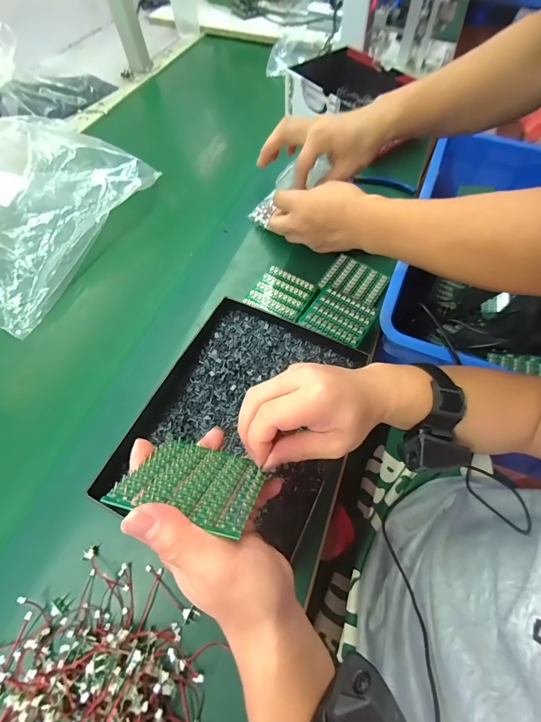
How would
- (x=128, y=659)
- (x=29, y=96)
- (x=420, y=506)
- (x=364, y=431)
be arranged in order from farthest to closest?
(x=29, y=96) > (x=420, y=506) > (x=128, y=659) > (x=364, y=431)

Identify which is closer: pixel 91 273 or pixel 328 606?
pixel 328 606

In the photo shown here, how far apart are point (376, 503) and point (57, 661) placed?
38.0cm

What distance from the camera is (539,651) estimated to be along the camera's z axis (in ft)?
0.721

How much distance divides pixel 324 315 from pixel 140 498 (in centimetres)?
30.1

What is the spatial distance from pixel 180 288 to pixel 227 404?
0.232 metres

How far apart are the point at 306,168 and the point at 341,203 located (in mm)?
129

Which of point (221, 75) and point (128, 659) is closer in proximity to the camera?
point (128, 659)

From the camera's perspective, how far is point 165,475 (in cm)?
25.5

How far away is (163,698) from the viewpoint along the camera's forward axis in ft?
1.027

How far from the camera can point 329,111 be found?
0.624 m

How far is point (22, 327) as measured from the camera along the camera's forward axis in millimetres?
507

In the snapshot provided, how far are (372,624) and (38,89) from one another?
113.6cm

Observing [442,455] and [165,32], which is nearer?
[442,455]

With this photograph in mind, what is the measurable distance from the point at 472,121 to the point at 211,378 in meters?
0.478

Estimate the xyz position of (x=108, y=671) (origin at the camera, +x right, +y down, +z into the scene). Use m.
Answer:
(-0.126, 0.246, 0.306)

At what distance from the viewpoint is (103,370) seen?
19.82 inches

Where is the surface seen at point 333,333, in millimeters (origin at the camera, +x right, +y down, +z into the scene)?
(84, -38, 430)

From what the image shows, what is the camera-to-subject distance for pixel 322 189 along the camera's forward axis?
1.274 ft

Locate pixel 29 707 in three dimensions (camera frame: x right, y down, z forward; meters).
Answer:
(-0.183, 0.266, 0.305)

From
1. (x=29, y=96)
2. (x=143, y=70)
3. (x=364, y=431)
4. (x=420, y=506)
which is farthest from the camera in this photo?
(x=143, y=70)

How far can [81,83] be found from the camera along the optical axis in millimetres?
760

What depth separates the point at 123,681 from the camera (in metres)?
0.304
